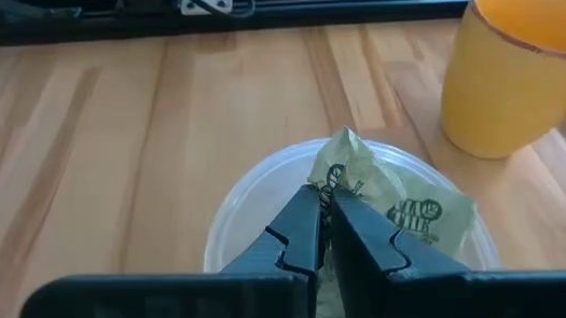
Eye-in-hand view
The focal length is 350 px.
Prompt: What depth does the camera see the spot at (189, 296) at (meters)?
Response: Estimated at 0.035m.

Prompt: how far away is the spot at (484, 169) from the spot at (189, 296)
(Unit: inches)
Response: It comes to 10.5in.

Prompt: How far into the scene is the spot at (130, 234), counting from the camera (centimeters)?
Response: Roughly 22.8cm from the viewpoint.

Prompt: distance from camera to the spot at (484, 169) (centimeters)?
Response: It's about 25.0cm away.

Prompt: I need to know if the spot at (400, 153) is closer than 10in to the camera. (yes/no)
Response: yes

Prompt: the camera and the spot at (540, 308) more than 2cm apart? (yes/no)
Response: yes

